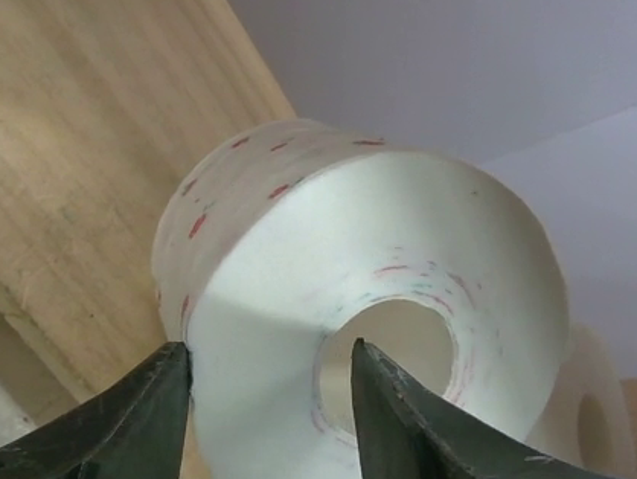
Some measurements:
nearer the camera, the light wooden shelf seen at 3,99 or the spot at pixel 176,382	spot at pixel 176,382
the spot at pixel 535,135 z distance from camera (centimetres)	56
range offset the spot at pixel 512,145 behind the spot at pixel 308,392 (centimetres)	42
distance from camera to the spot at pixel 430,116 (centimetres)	55
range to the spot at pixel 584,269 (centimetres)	50
